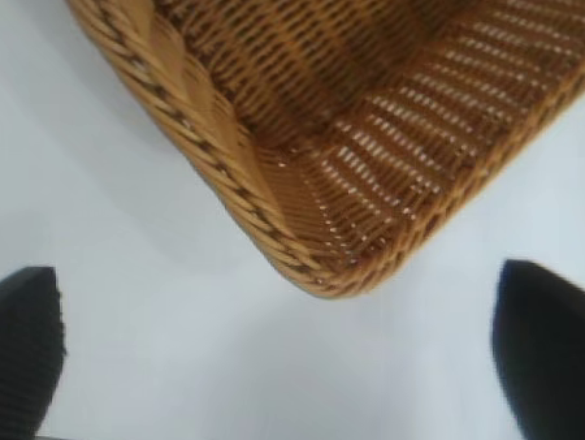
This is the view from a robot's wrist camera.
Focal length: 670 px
Now determine: the point at column 195, row 126 or the point at column 481, row 335, which is farther from the camera? Answer: point at column 481, row 335
Now determine: the point at column 87, row 264 or the point at column 549, row 231, which is farther from the camera? Answer: point at column 549, row 231
Now determine: the point at column 399, row 253 or the point at column 462, row 251, which is farther from the camera? Answer: point at column 462, row 251
